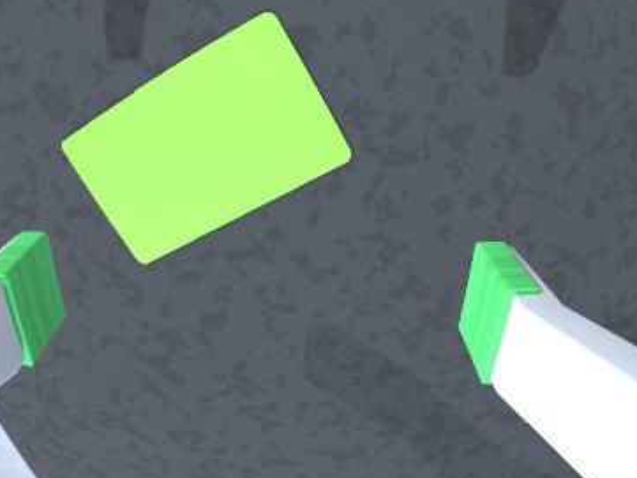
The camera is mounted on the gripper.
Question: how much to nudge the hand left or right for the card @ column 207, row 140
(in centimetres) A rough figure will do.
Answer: 2 centimetres to the left.

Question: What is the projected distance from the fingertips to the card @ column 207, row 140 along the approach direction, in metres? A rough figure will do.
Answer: 0.05 metres.

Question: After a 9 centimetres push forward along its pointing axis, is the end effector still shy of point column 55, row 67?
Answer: No.

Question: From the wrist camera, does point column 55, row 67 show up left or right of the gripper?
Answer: Left.

